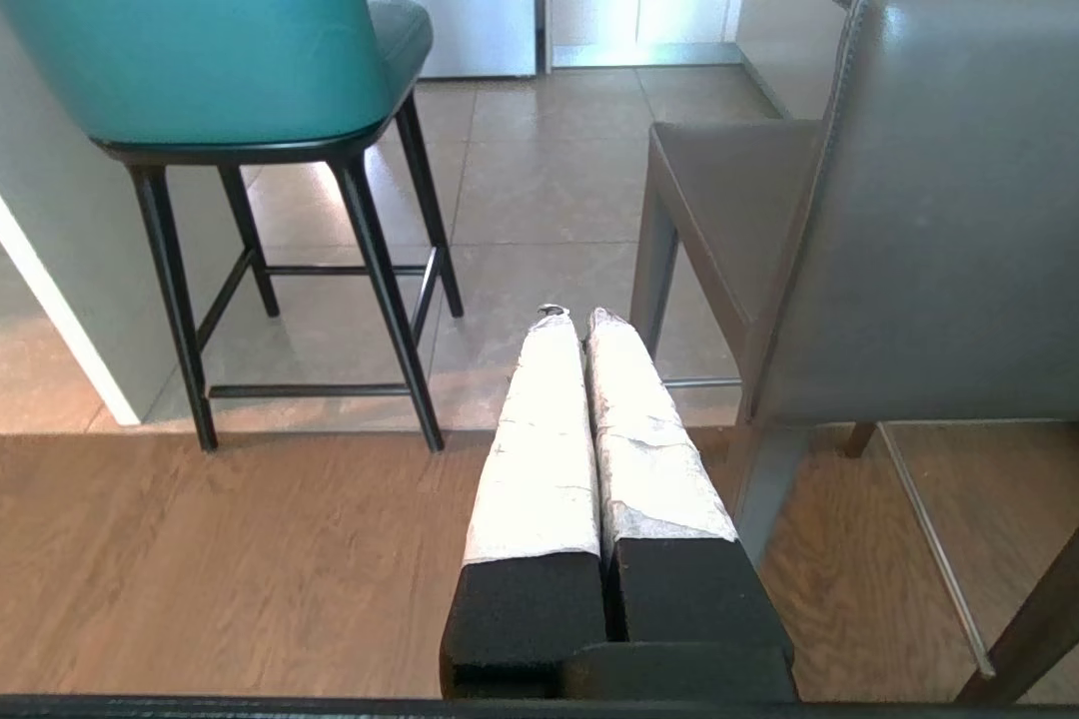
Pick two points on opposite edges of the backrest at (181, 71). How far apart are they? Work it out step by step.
Physical size ≈ 35.8 cm
Endpoints: (41, 71), (383, 71)
Size in the image = 383 − 41 = 342 px
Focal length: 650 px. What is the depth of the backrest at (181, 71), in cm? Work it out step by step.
Depth = focal length × physical size ÷ size in the image = 650 × 35.8 ÷ 342 = 68.0 cm
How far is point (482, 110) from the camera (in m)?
2.231
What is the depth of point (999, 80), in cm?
28.2
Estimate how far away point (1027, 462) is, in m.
1.071
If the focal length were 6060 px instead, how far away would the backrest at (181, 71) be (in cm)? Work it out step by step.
Depth = focal length × physical size ÷ size in the image = 6060 × 35.8 ÷ 342 = 634.4 cm
